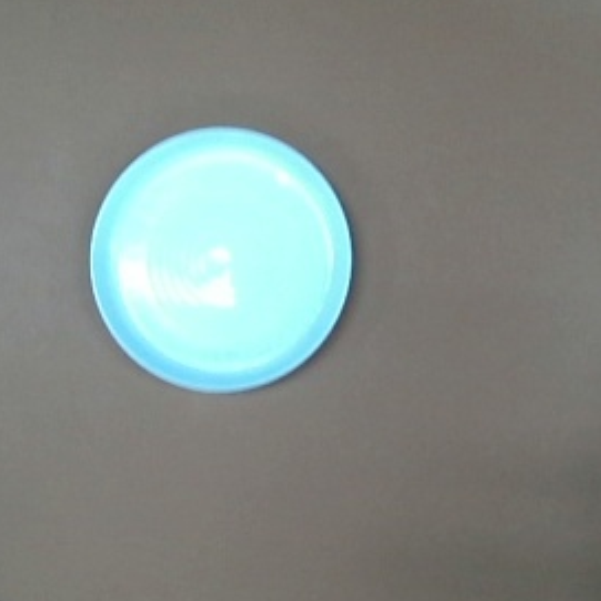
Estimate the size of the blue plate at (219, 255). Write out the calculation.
Real size ≈ 18.7 cm
Edge pixels: (220, 129), (220, 392)
Size in pixels = 392 − 129 = 263 px
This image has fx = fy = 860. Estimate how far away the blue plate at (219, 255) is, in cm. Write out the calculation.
Depth = focal length × real size / size in pixels = 860 × 18.7 / 263 = 61.1 cm
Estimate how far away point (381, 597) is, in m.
0.61
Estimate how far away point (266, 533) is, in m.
0.61
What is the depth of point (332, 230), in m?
0.61
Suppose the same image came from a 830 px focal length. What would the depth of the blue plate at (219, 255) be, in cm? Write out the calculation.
Depth = focal length × real size / size in pixels = 830 × 18.7 / 263 = 59.0 cm
